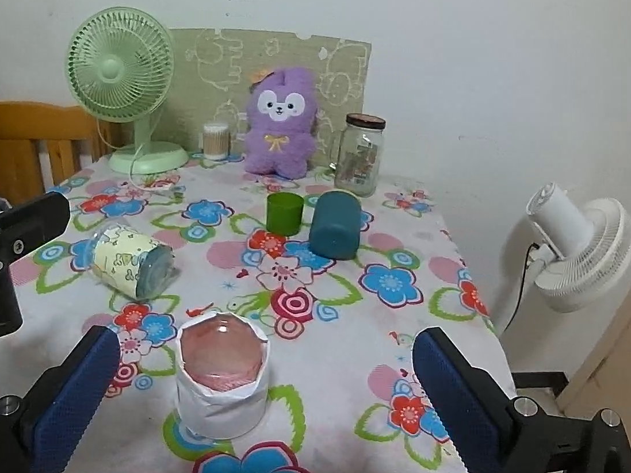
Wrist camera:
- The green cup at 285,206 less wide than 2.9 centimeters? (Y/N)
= N
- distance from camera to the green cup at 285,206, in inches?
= 18.3
